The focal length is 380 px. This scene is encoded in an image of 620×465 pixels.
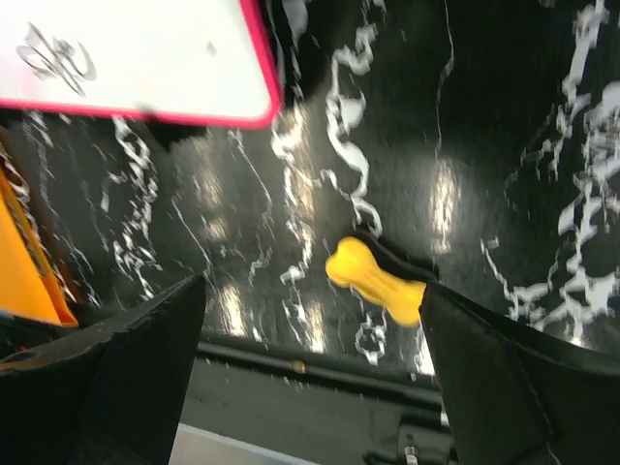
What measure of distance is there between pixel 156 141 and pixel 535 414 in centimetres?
28.3

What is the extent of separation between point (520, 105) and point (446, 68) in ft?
0.14

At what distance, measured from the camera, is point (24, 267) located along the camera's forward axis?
1.303ft

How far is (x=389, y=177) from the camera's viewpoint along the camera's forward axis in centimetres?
23.7

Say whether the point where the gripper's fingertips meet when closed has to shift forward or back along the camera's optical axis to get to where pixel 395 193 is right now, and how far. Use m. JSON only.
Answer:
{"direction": "forward", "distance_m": 0.091}

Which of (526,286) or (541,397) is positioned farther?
(526,286)

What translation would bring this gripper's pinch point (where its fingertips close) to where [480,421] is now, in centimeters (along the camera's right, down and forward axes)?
(4.4, 2.7, -5.5)

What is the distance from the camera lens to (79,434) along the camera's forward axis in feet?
0.24

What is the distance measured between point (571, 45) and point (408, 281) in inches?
6.25

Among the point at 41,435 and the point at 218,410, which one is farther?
the point at 218,410

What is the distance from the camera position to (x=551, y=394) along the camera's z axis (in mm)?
67

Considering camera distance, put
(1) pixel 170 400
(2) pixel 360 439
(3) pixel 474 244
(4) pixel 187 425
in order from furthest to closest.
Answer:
(4) pixel 187 425 → (2) pixel 360 439 → (3) pixel 474 244 → (1) pixel 170 400

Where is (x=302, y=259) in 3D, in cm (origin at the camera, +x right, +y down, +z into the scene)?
(-0.8, 1.7, 28.8)

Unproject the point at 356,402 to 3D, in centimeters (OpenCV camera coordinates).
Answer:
(3.9, 14.9, 34.0)

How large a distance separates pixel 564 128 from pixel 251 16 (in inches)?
6.48

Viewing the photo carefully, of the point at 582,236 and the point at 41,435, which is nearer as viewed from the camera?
the point at 41,435

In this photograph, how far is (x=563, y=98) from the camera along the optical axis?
0.19 meters

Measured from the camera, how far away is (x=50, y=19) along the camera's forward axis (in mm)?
191

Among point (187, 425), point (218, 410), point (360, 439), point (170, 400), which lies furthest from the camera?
point (187, 425)

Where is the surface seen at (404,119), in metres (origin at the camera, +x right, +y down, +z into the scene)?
(0.052, -0.067, 0.218)

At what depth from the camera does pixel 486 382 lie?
0.09 meters

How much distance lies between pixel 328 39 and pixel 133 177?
7.54 inches

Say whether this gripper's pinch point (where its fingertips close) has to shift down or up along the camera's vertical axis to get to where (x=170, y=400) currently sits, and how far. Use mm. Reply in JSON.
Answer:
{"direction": "down", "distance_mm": 34}

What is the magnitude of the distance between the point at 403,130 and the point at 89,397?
0.20m

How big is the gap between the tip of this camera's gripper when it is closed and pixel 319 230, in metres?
0.12

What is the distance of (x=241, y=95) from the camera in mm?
205

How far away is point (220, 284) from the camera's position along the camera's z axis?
12.98 inches
